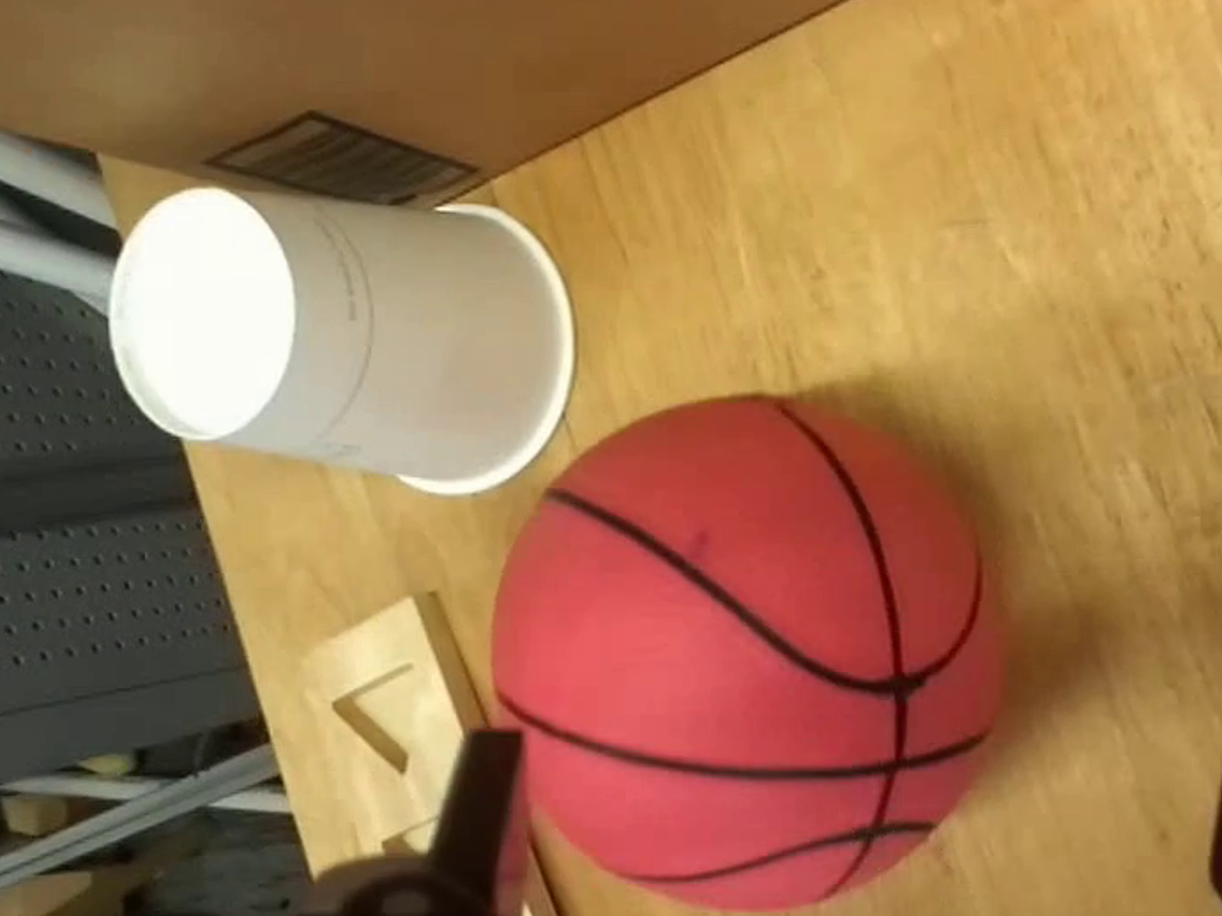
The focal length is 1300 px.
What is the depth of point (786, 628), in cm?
24.7
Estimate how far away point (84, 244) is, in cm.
103.2
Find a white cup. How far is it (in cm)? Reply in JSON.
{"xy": [338, 333], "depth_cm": 31.0}
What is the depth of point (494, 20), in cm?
29.6
